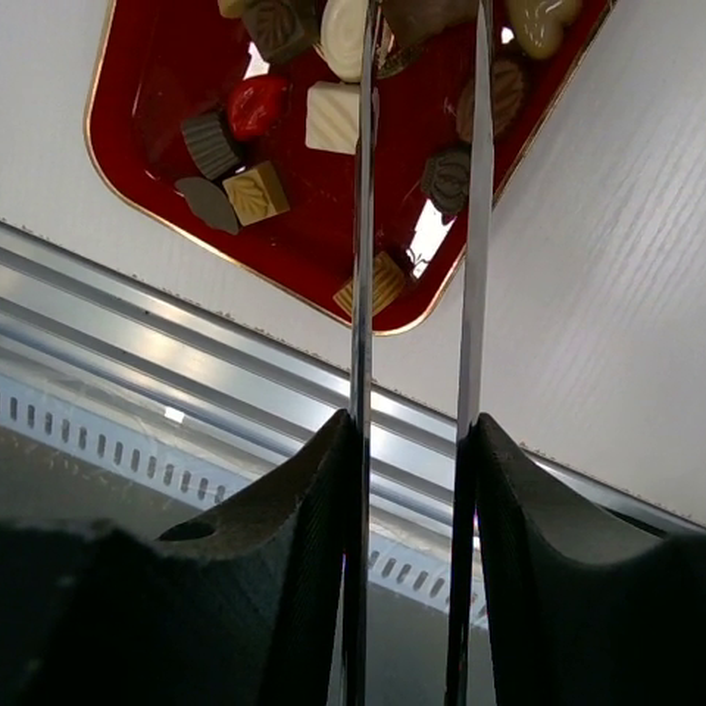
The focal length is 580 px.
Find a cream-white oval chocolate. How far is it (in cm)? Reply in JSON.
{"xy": [341, 52], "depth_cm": 21.9}
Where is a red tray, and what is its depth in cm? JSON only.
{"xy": [172, 59], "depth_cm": 23.9}
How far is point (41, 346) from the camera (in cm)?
31.8
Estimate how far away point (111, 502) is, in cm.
35.9
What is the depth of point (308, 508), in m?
0.088
